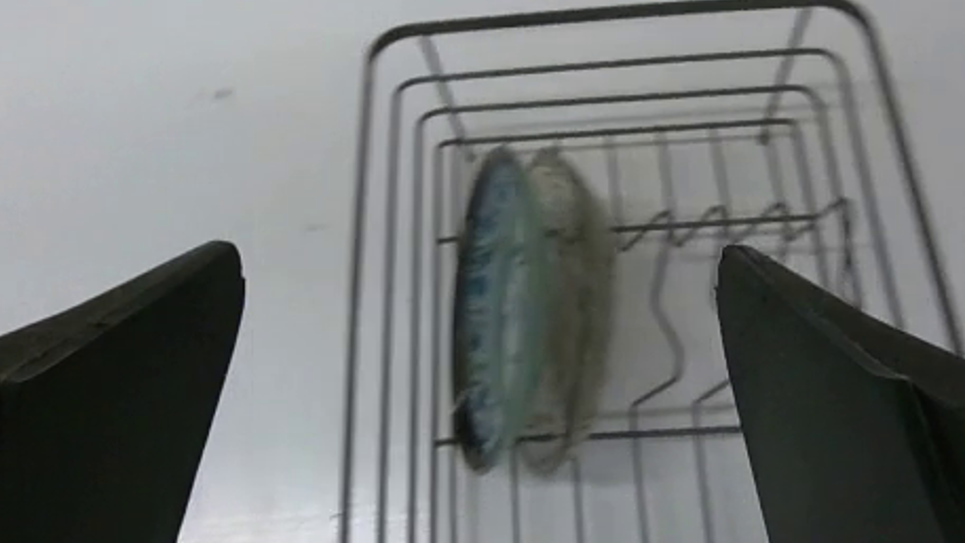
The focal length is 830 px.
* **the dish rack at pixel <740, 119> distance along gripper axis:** 262 mm
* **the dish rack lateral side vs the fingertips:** right
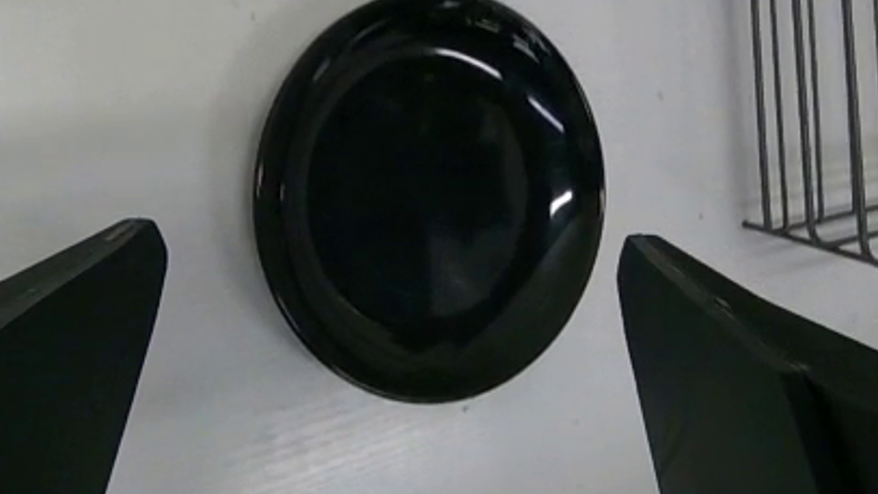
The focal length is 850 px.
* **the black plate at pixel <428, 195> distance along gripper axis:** 106 mm
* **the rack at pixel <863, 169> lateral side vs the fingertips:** right
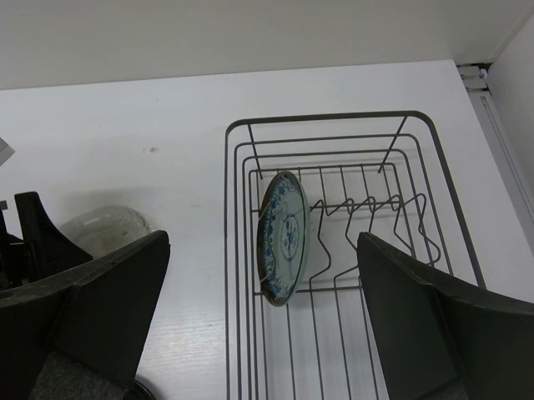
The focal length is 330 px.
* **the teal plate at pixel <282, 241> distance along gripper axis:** 128 mm
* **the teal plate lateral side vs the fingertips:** right
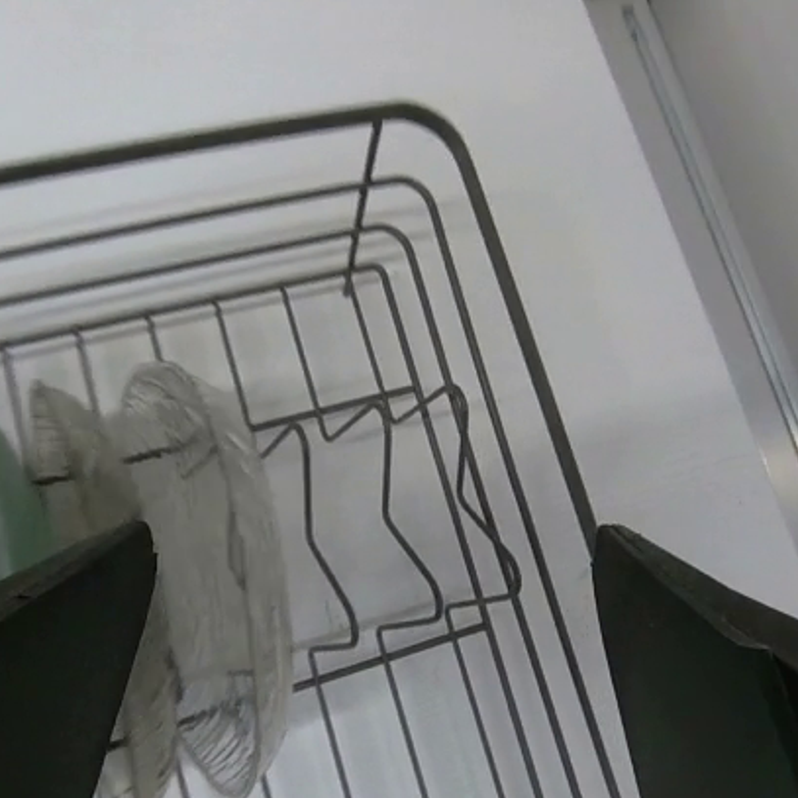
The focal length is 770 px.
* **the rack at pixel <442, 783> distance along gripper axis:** 21 mm
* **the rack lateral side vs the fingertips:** right
